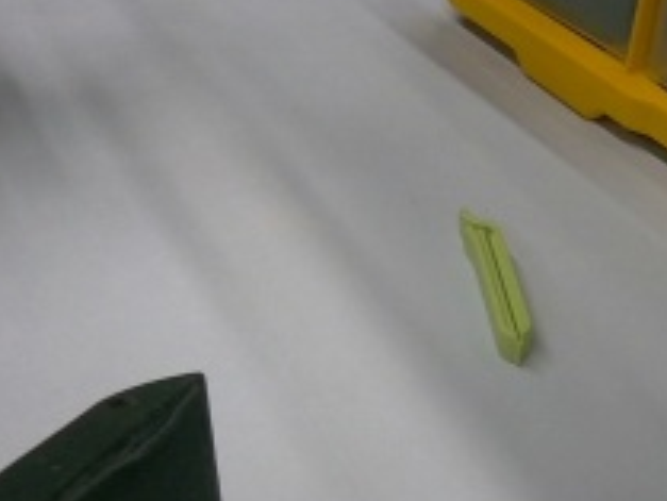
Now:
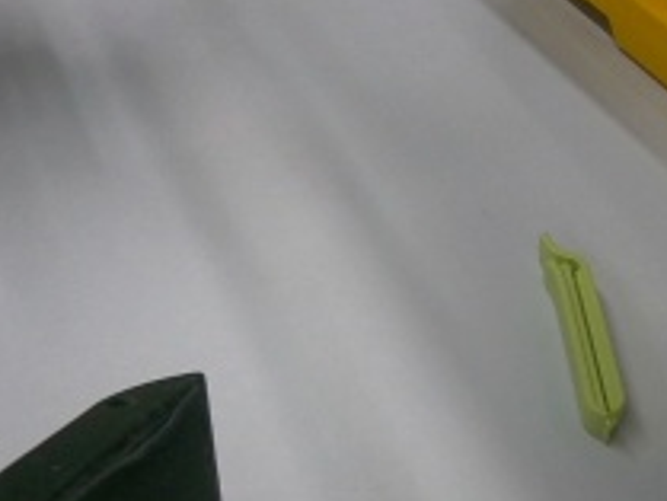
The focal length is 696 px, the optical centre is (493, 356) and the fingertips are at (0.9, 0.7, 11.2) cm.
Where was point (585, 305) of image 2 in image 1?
[498, 259]
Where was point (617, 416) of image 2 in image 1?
[526, 339]
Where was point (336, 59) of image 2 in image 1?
[280, 86]
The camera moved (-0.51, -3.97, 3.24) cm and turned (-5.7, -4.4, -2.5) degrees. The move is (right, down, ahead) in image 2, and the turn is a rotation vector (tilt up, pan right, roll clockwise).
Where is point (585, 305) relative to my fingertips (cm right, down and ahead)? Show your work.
Match in image 1: (498, 259)
Lens distortion: small
Without the rotation = (498, 259) rotated by (5.7, 4.4, 2.5) degrees = (558, 188)
Shift in y = 188 - 305 = -117 px
Pixels from centre = 188 - 356 = -168 px
Depth = (focal length * move down - pixels from centre * move ahead) / shift = (696 * (-3.97) - (-168) * 3.24) / (-117) = (-2763.12 - (-544.32)) / (-117) = -2218.8 / (-117) = 19.0 cm
Right of the camera = (x - centre x) * depth / focal length = (585 - 493) * 19.0 / 696 = 2.5 cm
Down from the camera = (y - centre y) * depth / focal length = (305 - 356) * 19.0 / 696 = -1.4 cm
From the fingertips = (right, down, depth) - fingertips = (2.5, -1.4, 19.0) - (0.9, 0.7, 11.2) = (1.6, -2.1, 7.8) cm
Between the fingers? no
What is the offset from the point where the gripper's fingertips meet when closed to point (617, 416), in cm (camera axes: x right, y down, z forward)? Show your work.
Match in image 1: (526, 339)
Lens distortion: small
Without the rotation = (526, 339) rotated by (5.7, 4.4, 2.5) degrees = (583, 272)
Shift in y = 272 - 416 = -144 px
Pixels from centre = 272 - 356 = -84 px
Depth = (focal length * move down - pixels from centre * move ahead) / shift = (696 * (-3.97) - (-84) * 3.24) / (-144) = (-2763.12 - (-272.16)) / (-144) = -2490.96 / (-144) = 17.3 cm
Right of the camera = (x - centre x) * depth / focal length = (617 - 493) * 17.3 / 696 = 3.1 cm
Down from the camera = (y - centre y) * depth / focal length = (416 - 356) * 17.3 / 696 = 1.5 cm
From the fingertips = (right, down, depth) - fingertips = (3.1, 1.5, 17.3) - (0.9, 0.7, 11.2) = (2.2, 0.8, 6.1) cm
Between the fingers? no
